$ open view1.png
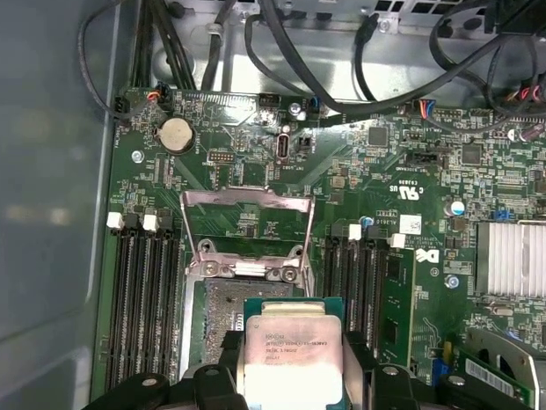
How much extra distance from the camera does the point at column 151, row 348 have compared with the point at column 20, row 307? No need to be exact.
Roughly 0.06 m farther from the camera.
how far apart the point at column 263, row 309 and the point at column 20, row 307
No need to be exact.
0.10 m or so.
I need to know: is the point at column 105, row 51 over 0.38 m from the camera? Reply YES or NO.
NO
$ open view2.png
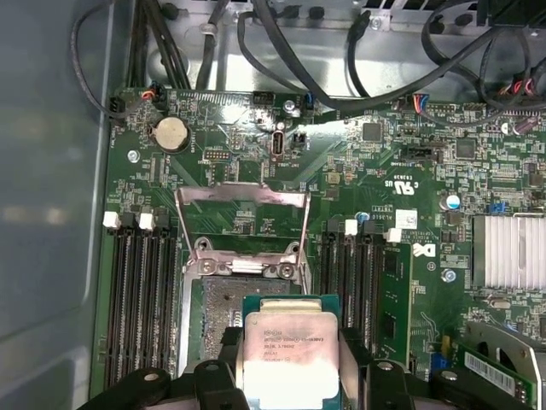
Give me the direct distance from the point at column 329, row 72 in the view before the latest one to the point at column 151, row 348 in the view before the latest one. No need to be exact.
Estimated: 0.21 m.
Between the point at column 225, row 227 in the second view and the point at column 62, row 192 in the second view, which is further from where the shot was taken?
That's the point at column 225, row 227 in the second view.
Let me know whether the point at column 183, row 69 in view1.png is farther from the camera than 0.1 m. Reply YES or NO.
YES
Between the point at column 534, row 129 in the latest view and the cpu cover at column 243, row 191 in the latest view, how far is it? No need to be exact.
Approximately 0.18 m.
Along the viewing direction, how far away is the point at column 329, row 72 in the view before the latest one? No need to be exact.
Maybe 0.23 m.
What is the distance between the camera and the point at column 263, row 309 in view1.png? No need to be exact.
The camera is 0.16 m from the point at column 263, row 309 in view1.png.
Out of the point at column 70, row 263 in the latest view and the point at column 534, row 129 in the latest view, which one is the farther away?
The point at column 534, row 129 in the latest view sits farther back.
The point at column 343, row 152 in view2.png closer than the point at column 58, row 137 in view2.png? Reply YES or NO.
NO
